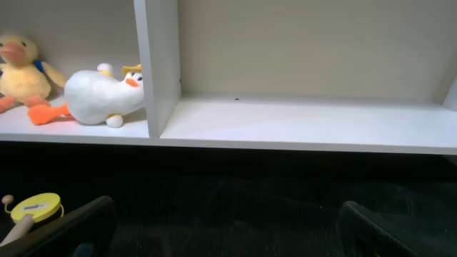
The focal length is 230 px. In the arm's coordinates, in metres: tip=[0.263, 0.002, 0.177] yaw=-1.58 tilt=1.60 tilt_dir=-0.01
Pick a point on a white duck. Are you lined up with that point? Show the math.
White duck: pixel (100, 96)
Going straight down, the gripper lands: below the picture
Error right in the picture ≈ -0.179 m
Error up in the picture ≈ 0.229 m
Picture right, in the arm's axes = (cos(yaw), sin(yaw)) = (cos(-1.58), sin(-1.58)) = (-0.009, -1.000)
Picture up, in the arm's axes = (-sin(yaw), cos(yaw)) = (1.000, -0.009)
Move = error right × picture right + error up × picture up = -0.179 × (-0.009, -1.000) + 0.229 × (1.000, -0.009) = (0.231, 0.177) m
Target = tip + move = (0.263, 0.002) + (0.231, 0.177) = (0.494, 0.179) m
Distance to move = √(0.231² + 0.177²) = 0.291 m
Lined up (within 0.02 m)? 0.291 ≥ 0.02, so no
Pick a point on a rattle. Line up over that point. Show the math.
Rattle: pixel (32, 209)
Going straight down, the gripper lands: below the picture
Error right in the picture ≈ -0.251 m
Error up in the picture ≈ 0.140 m
Picture right, in the arm's axes = (cos(yaw), sin(yaw)) = (cos(-1.58), sin(-1.58)) = (-0.009, -1.000)
Picture up, in the arm's axes = (-sin(yaw), cos(yaw)) = (1.000, -0.009)
Move = error right × picture right + error up × picture up = -0.251 × (-0.009, -1.000) + 0.140 × (1.000, -0.009) = (0.142, 0.250) m
Target = tip + move = (0.263, 0.002) + (0.142, 0.250) = (0.405, 0.252) m
Distance to move = √(0.142² + 0.250²) = 0.288 m
Lined up to begin with (within 0.02 m)? 0.288 ≥ 0.02, so no
